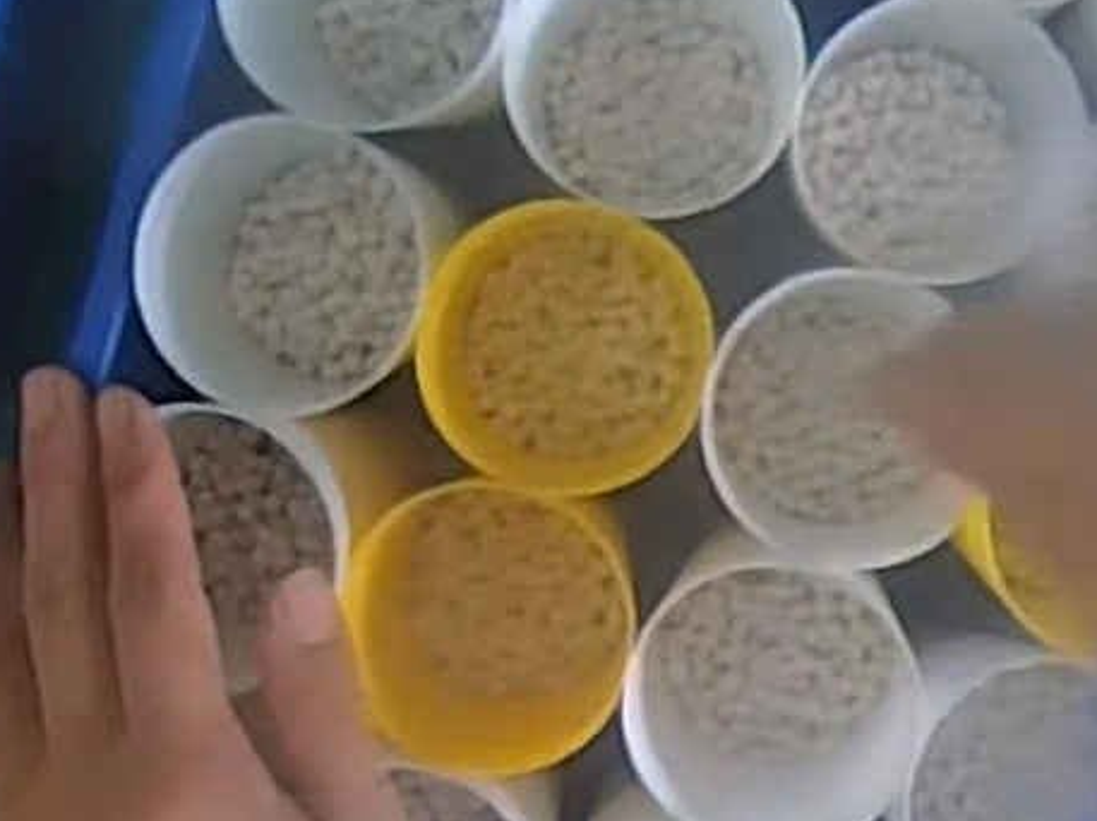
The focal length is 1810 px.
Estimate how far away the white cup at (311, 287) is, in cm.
42.0
